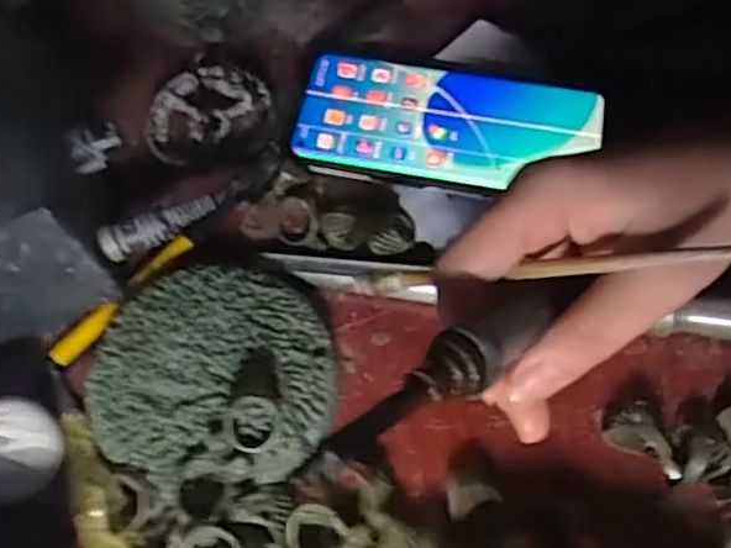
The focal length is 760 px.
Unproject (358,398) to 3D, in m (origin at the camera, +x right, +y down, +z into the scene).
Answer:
(-0.003, 0.055, 0.338)

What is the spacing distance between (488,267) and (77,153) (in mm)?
190

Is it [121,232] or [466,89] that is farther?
[466,89]

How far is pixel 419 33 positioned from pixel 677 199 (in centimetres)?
23.2

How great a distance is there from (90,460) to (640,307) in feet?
0.74

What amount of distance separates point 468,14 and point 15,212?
0.29 m

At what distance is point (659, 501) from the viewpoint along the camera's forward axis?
0.32 metres

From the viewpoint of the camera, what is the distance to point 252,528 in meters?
0.29

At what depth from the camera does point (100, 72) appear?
1.366 ft

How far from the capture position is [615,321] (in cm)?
25.1

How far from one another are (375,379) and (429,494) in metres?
0.06

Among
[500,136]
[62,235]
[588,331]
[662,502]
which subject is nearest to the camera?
[588,331]

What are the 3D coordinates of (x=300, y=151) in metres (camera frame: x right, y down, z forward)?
(-0.033, -0.063, 0.387)

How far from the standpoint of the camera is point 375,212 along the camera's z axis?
377 mm

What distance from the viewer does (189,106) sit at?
404mm

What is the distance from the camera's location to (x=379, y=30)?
441mm

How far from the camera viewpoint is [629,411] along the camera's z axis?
331 millimetres

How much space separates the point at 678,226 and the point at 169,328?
0.21 meters

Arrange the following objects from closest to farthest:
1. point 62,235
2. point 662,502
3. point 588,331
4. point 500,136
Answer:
point 588,331 → point 62,235 → point 662,502 → point 500,136

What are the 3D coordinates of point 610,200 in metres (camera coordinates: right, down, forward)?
(0.082, -0.025, 0.257)

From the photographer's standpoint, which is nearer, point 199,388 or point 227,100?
point 199,388

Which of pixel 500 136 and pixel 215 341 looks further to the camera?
pixel 500 136

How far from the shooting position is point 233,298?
1.101 feet
